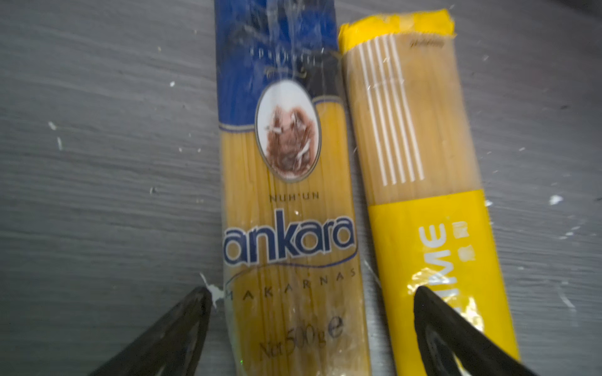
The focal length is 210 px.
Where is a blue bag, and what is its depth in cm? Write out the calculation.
Position in the image: (286, 195)
Endpoints: (223, 193), (351, 183)
Size in pixels = √((351 - 223)² + (193 - 183)²) = 128 px
Actual size ≈ 7.5 cm
Distance = focal length × actual size / size in pixels = 210 × 7.5 / 128 = 12.3 cm
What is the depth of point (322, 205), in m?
0.119
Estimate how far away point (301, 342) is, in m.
0.103
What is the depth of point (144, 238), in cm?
12.3
